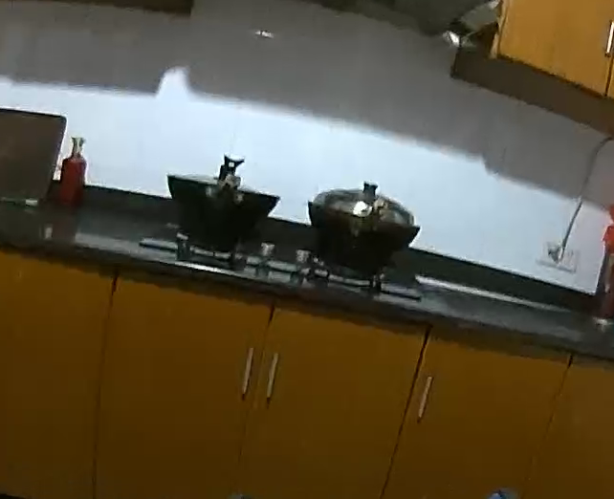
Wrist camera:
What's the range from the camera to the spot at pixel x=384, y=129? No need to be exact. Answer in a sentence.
From the lens, the spot at pixel x=384, y=129 is about 193 centimeters away.
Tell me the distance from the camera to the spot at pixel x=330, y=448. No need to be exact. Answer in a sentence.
The range from the camera to the spot at pixel x=330, y=448 is 143 centimeters.
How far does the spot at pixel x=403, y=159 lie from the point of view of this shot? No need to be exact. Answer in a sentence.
The photo places the spot at pixel x=403, y=159 at a depth of 195 centimeters.
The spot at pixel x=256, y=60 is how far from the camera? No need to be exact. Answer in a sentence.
Measured from the camera, the spot at pixel x=256, y=60 is 188 centimeters away.
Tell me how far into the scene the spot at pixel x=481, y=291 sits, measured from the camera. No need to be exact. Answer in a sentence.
The z-distance from the camera to the spot at pixel x=481, y=291 is 197 centimeters.
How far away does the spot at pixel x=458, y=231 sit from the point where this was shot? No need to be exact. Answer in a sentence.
The scene depth at the spot at pixel x=458, y=231 is 198 centimeters.
